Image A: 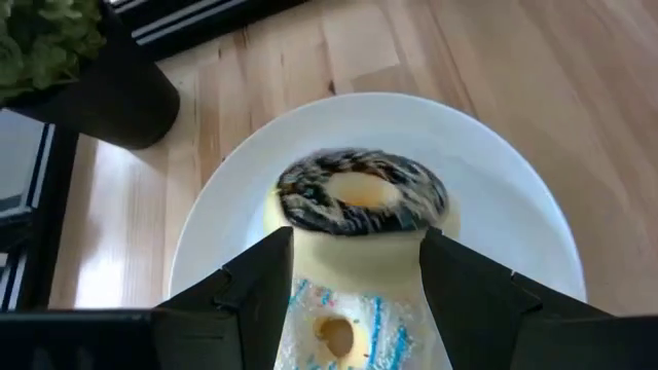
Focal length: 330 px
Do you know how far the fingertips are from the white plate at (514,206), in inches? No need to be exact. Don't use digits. three inches
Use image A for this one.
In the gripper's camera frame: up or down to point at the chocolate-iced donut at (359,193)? up
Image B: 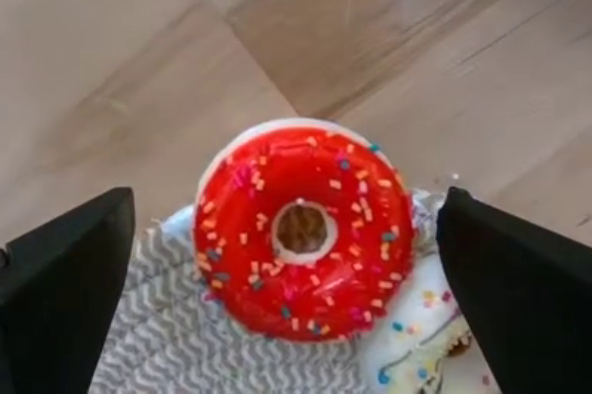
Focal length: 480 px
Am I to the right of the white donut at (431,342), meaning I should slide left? no
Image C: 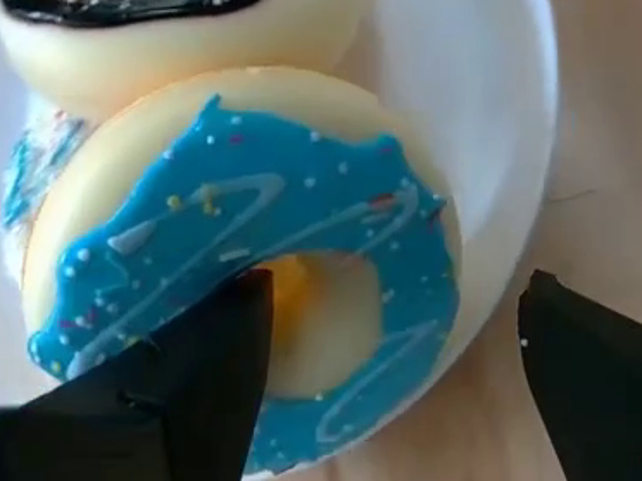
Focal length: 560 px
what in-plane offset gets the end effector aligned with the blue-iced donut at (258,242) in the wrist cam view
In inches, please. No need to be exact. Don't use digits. one inch to the left, then one inch up
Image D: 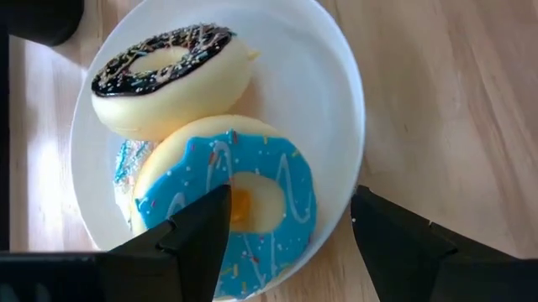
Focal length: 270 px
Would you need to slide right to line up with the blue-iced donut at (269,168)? no
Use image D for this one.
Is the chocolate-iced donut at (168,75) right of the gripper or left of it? left
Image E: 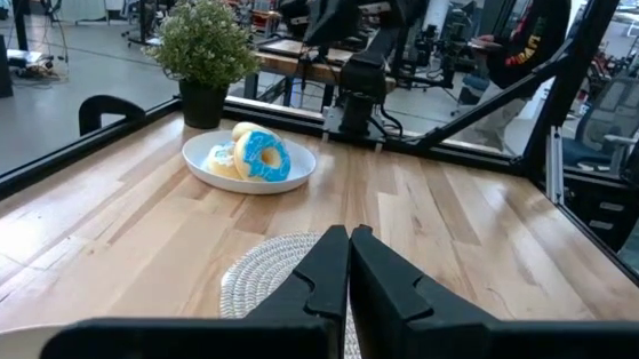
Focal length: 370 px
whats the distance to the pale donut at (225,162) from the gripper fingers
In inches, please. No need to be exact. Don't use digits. sixteen inches
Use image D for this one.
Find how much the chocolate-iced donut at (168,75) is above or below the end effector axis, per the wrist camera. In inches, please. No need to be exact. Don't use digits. two inches up
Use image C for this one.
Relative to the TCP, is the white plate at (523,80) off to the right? yes
